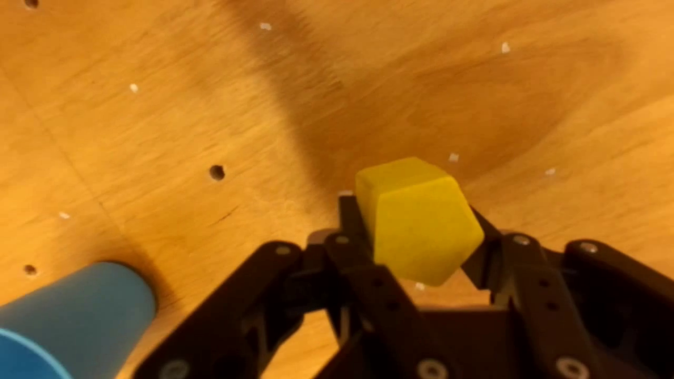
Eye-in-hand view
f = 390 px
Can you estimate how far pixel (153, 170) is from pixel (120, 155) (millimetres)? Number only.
23
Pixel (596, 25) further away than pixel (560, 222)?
No.
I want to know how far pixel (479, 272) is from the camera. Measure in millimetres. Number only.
136
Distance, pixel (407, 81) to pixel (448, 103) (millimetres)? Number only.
25
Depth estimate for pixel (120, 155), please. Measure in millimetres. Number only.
241
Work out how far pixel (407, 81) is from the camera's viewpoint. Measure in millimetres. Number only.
206
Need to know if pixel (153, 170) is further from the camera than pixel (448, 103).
Yes.
